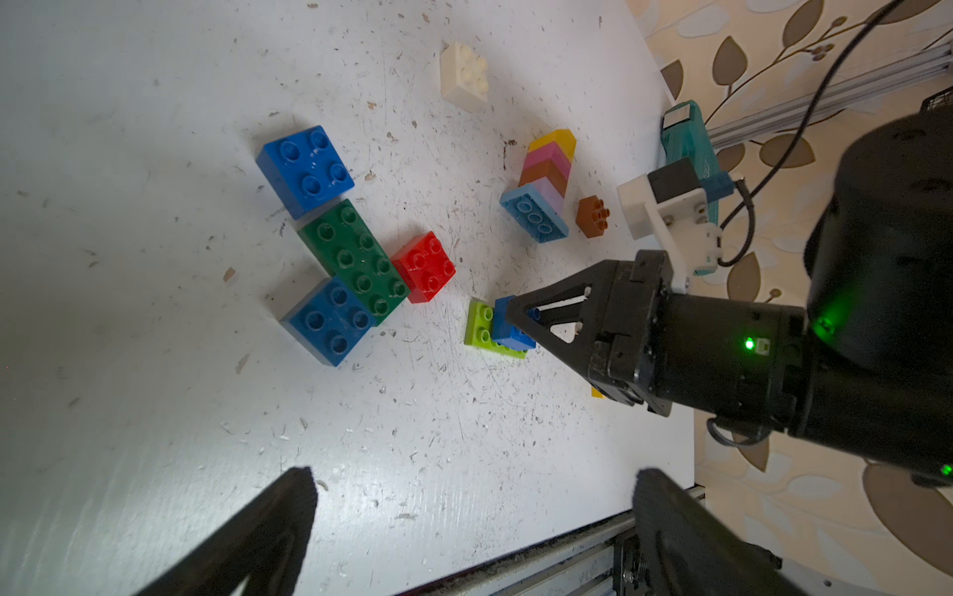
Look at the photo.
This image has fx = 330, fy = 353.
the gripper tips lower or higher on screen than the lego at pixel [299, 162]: Lower.
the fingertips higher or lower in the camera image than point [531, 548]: Higher.
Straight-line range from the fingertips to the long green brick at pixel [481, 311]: 16cm.
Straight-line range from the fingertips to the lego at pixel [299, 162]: 15cm.
